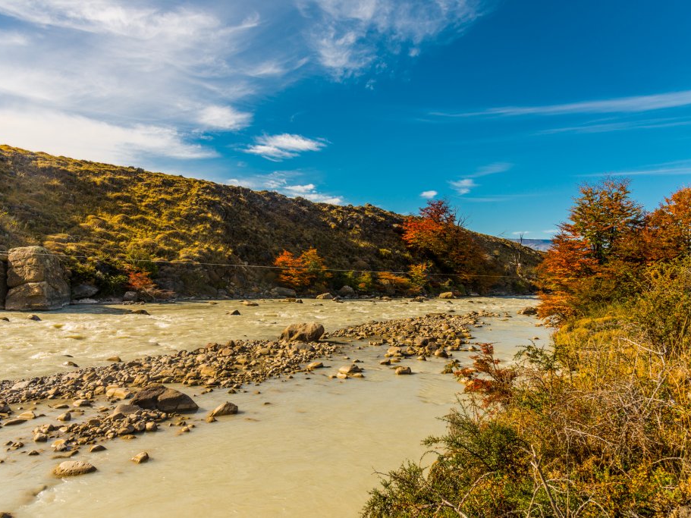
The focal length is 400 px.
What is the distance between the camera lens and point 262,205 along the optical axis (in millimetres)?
53600

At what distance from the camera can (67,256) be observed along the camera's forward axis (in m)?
27.2

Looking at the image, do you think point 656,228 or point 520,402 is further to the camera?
point 656,228

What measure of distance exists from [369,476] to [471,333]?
13918mm

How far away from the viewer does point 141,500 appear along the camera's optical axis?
499 cm

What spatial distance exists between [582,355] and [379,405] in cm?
411

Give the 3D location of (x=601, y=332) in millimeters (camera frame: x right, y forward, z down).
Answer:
(5076, 7716, 1463)

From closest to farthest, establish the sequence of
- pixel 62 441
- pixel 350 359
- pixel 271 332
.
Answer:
pixel 62 441 → pixel 350 359 → pixel 271 332

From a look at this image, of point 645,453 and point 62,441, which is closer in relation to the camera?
point 645,453

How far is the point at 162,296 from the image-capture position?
28791 mm

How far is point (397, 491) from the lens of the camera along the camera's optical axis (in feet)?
13.7

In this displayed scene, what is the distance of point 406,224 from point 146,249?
3629 centimetres

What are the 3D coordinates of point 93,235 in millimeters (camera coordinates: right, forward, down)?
(-21131, 34185, -1964)

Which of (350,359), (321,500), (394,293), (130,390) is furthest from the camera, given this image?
(394,293)

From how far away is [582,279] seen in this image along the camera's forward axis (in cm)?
1503

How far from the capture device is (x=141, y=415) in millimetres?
7449

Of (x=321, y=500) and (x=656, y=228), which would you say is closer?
(x=321, y=500)

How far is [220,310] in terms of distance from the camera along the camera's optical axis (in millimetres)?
24240

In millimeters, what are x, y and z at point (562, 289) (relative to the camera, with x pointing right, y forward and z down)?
(9791, 17595, 1375)

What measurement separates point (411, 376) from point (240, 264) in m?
29.7

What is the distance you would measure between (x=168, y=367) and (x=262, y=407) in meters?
4.31

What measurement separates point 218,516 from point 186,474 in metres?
1.20

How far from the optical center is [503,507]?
131 inches
